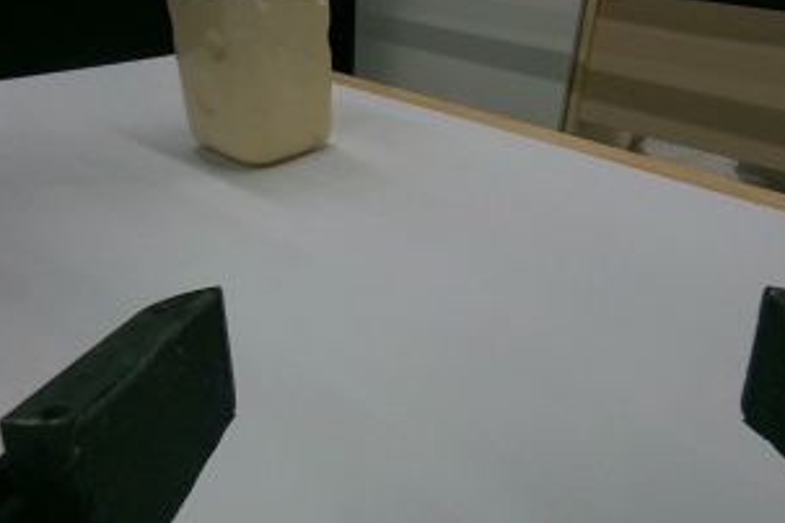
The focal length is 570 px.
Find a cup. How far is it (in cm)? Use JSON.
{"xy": [250, 19], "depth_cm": 32.6}
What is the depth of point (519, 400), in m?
0.211
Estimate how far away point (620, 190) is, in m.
0.387
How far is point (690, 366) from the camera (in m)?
0.233
